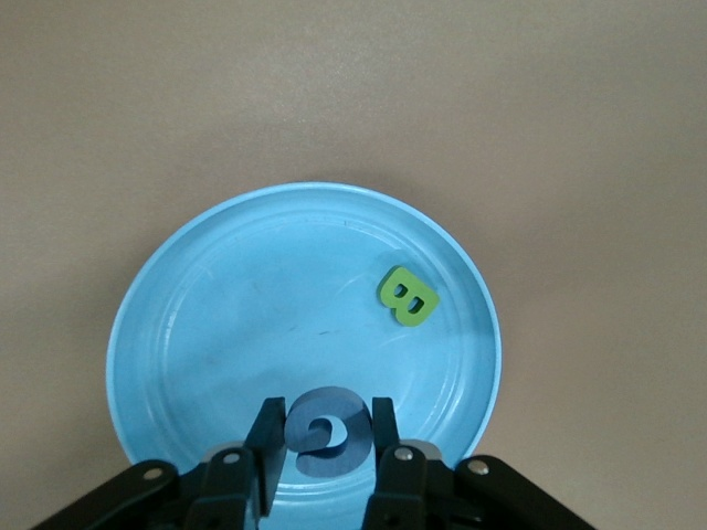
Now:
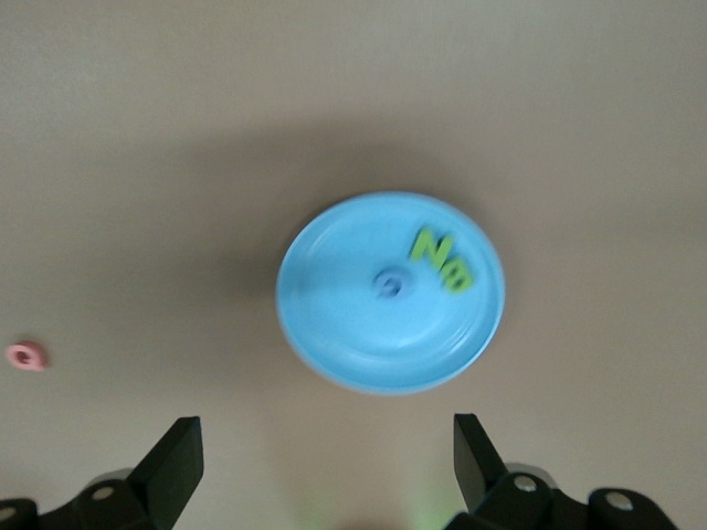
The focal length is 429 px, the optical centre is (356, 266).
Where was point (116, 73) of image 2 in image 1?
out of view
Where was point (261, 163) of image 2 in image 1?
[20, 221]
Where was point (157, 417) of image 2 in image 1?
out of view
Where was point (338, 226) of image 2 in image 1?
[190, 282]
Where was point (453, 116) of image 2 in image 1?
[309, 50]
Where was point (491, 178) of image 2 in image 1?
[401, 129]
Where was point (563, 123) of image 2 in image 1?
[473, 15]
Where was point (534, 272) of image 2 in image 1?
[516, 252]
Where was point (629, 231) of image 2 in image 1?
[619, 147]
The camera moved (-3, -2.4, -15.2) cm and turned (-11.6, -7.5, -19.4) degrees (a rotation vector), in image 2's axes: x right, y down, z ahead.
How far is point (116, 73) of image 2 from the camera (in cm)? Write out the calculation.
In image 1: out of view, so can't triangulate
Depth ≈ 33.7 cm
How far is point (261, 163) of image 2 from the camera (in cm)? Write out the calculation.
In image 1: (20, 221)
Lens distortion: small
Corrected for the turn = (20, 221) rotated by (11.6, 7.5, 19.4) degrees = (130, 39)
Disparity in x = 130 − 261 = -131 px
Pixels from centre = 130 − 356 = -226 px
Depth = (focal length × move right − pixels from centre × move ahead) ÷ disparity = (429 × (-3) − (-226) × (-15.2)) ÷ (-131) = (-1287 − 3435.2) ÷ (-131) = -4722.2 ÷ (-131) = 36.0 cm
